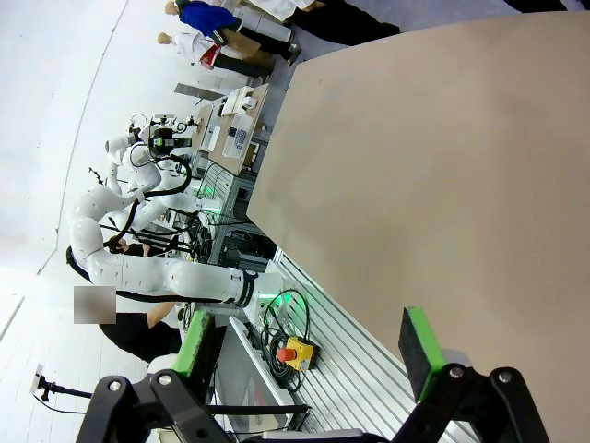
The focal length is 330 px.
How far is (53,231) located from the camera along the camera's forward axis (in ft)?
11.219

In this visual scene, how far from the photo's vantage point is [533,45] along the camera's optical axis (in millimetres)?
350

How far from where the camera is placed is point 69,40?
2.771 meters

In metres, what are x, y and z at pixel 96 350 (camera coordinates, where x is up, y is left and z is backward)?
(-1.135, 1.854, -2.562)

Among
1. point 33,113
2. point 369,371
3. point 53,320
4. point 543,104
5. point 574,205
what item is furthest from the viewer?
point 33,113

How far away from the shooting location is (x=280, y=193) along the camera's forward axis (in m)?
0.997

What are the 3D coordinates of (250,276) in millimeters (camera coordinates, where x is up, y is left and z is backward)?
(-162, 153, -1098)

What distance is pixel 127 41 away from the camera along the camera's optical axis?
3090 mm

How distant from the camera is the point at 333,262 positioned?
2.264ft

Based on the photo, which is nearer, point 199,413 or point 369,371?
point 199,413

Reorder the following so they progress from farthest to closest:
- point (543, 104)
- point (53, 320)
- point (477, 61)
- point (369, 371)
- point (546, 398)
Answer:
point (53, 320), point (369, 371), point (477, 61), point (543, 104), point (546, 398)

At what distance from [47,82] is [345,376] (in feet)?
13.792

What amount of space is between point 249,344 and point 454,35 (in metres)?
1.176

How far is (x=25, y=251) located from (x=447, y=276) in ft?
15.346

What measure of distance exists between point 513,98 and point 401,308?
0.366 metres

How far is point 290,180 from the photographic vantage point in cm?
95.7

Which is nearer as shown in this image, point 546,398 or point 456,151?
point 546,398

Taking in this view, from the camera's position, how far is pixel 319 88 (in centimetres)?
93.2

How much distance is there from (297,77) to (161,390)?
1172 mm

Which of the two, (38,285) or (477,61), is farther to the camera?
(38,285)

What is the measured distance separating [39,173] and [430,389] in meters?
4.470

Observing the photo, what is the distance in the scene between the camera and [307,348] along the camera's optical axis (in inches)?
34.39

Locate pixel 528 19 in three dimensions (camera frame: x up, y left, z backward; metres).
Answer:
(0.325, -0.364, -0.354)
